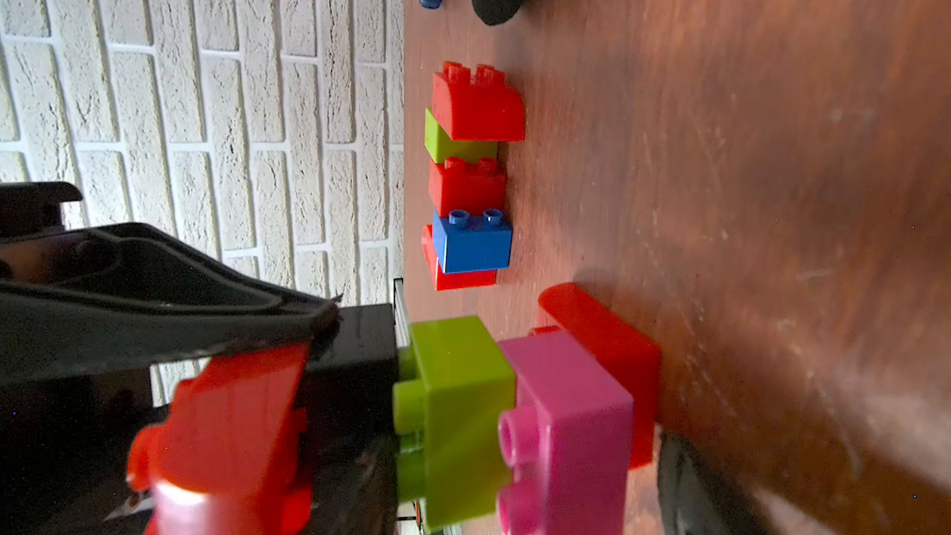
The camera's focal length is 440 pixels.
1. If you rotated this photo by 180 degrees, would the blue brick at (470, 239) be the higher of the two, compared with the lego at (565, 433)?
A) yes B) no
B
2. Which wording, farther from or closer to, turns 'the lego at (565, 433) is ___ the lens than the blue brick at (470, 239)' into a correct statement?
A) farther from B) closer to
B
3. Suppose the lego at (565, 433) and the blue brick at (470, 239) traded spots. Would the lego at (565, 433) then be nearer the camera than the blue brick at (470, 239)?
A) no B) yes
A
